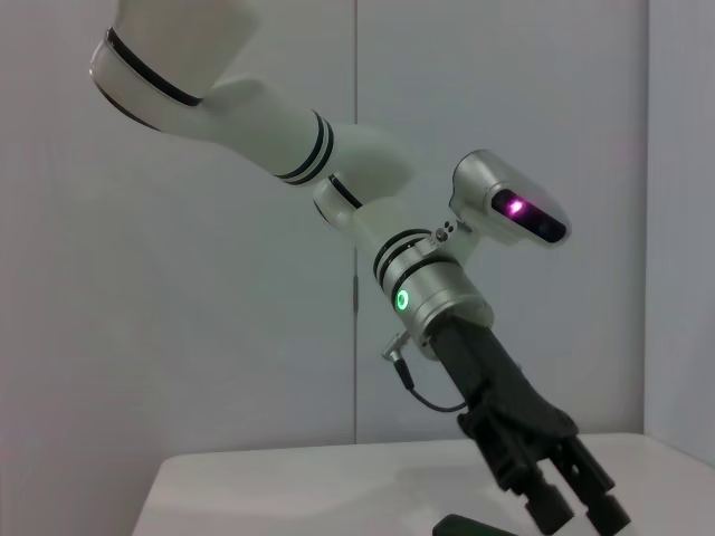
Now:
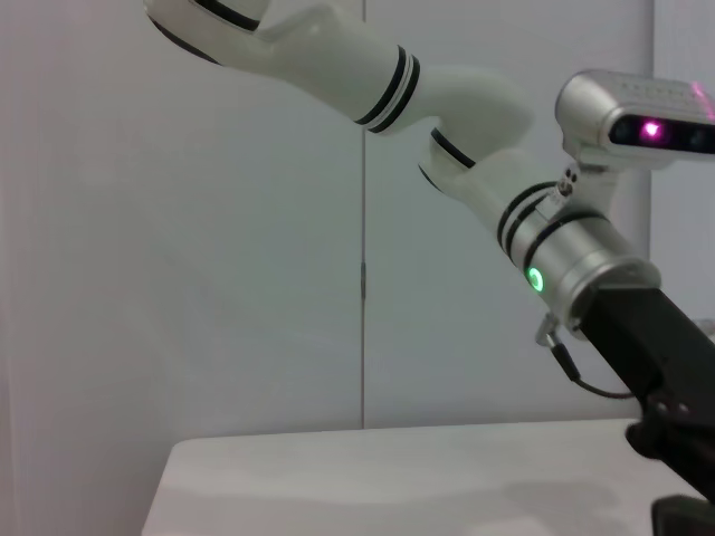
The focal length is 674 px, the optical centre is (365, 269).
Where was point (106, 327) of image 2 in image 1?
[95, 341]
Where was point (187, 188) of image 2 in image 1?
[177, 201]
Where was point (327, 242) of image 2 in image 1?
[319, 256]
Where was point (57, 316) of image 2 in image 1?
[46, 330]
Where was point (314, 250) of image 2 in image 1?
[305, 264]
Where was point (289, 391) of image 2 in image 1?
[280, 406]
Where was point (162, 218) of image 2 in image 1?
[152, 231]
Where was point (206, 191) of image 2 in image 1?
[196, 205]
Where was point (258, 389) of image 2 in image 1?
[248, 403]
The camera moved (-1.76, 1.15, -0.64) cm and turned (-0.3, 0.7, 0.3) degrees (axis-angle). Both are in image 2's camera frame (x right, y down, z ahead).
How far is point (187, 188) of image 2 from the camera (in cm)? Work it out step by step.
Match in image 1: (177, 201)
Lens distortion: small
Without the rotation = (177, 201) rotated by (0.3, -0.7, -0.3) degrees = (168, 198)
Shift in x = 168 - 187 = -19 px
Pixels from centre = 168 - 365 = -197 px
Depth = (focal length * move right - pixels from centre * move ahead) / shift = (674 * (-1.76) - (-197) * (-0.64)) / (-19) = (-1186.24 - 126.08) / (-19) = -1312.32 / (-19) = 69.1 cm
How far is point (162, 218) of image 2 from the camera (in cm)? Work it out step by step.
Match in image 1: (152, 231)
Lens distortion: small
Without the rotation = (152, 231) rotated by (0.3, -0.7, -0.3) degrees = (143, 228)
Shift in x = 143 - 162 = -19 px
Pixels from centre = 143 - 365 = -222 px
Depth = (focal length * move right - pixels from centre * move ahead) / shift = (674 * (-1.76) - (-222) * (-0.64)) / (-19) = (-1186.24 - 142.08) / (-19) = -1328.32 / (-19) = 69.9 cm
